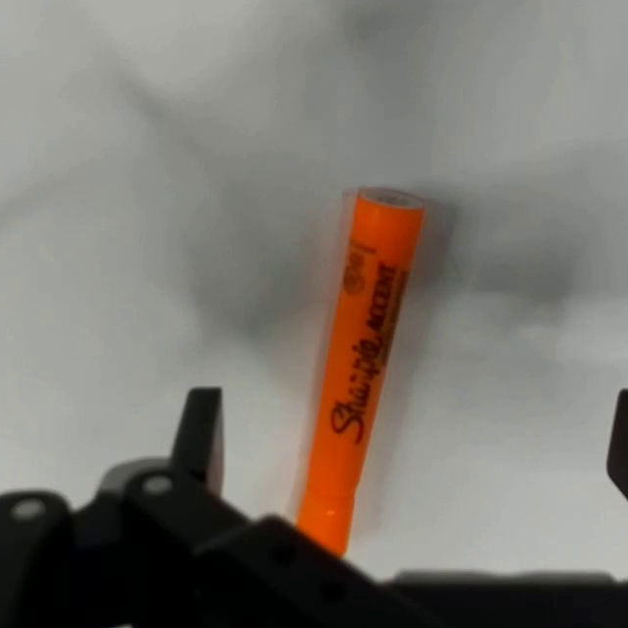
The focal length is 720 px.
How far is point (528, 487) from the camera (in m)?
0.231
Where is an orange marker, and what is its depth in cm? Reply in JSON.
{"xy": [385, 210], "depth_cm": 18.1}
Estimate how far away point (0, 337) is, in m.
0.220
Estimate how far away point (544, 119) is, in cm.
18.6
